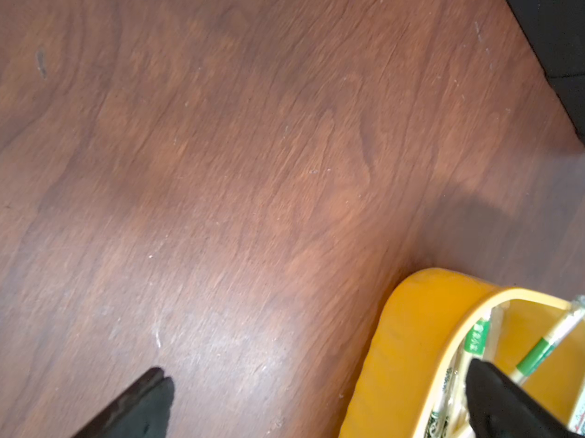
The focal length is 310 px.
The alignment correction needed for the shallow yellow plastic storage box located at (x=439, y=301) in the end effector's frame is 6.5 cm to the right and 4.4 cm down.
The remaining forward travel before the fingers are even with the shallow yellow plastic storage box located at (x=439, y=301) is 6.9 cm.
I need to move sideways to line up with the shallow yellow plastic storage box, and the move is 6.5 cm to the right.
